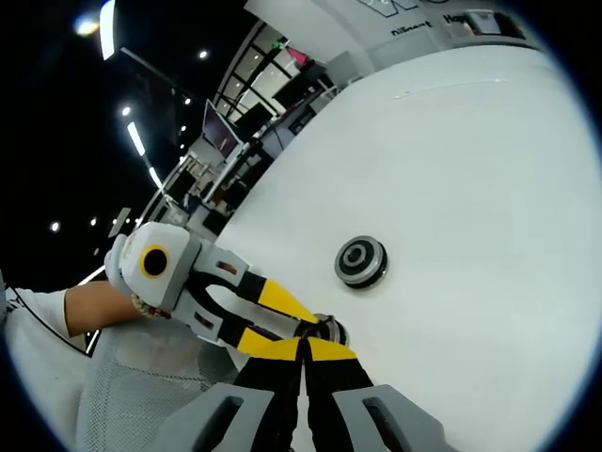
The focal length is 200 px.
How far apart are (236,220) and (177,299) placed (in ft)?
1.324

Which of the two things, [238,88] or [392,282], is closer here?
[392,282]

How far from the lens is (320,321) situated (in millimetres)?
135

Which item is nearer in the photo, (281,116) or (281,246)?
(281,246)

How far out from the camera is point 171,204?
4307 mm

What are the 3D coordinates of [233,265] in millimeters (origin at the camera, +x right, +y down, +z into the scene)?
(-59, 21, 161)

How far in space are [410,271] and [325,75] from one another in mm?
2588

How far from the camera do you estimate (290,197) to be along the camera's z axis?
364mm

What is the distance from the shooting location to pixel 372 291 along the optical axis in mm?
144

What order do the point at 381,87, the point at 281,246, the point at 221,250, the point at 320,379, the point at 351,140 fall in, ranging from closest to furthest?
the point at 320,379 < the point at 221,250 < the point at 281,246 < the point at 351,140 < the point at 381,87

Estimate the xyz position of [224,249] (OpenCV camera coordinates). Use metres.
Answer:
(-0.195, 0.023, 0.464)

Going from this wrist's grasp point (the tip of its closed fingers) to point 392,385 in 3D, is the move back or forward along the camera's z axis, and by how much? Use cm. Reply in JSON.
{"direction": "back", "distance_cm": 3.6}

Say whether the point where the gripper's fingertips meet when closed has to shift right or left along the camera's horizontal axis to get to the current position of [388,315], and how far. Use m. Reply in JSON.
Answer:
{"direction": "right", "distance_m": 0.055}

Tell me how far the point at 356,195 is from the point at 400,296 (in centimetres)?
14.0

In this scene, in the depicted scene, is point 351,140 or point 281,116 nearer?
point 351,140

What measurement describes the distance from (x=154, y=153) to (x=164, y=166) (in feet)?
2.437

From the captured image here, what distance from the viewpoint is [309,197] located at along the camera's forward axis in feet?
1.012

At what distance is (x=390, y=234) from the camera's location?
0.163m

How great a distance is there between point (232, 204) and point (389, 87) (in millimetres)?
3407

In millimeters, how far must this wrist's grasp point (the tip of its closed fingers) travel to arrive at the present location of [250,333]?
44

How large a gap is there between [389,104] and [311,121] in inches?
17.74

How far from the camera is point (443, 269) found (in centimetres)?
11.2

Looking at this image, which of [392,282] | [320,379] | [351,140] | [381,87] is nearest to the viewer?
[320,379]

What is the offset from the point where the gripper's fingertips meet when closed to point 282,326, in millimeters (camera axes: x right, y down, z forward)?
(-25, 25, 61)

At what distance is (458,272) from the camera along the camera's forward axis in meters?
0.102

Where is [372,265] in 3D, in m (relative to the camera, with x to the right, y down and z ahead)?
(0.050, 0.018, 0.137)

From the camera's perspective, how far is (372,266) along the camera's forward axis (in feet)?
0.448
